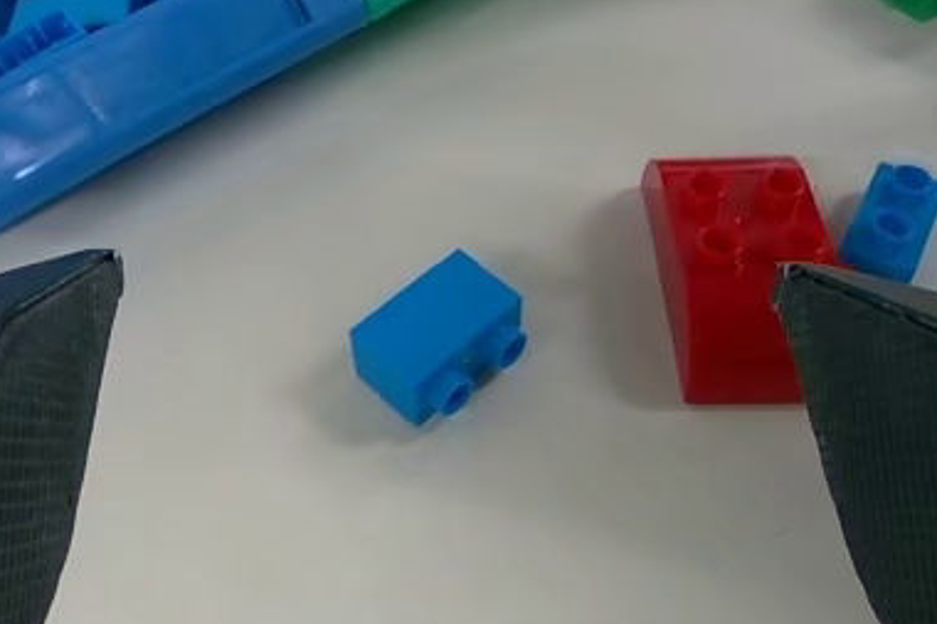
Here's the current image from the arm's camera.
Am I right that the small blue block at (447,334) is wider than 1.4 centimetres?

Yep

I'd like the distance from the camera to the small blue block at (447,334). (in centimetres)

It's 19.3 centimetres away.

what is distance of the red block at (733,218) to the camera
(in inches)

The depth is 8.1 inches.

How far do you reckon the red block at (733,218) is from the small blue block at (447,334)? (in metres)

Just about 0.067 metres.

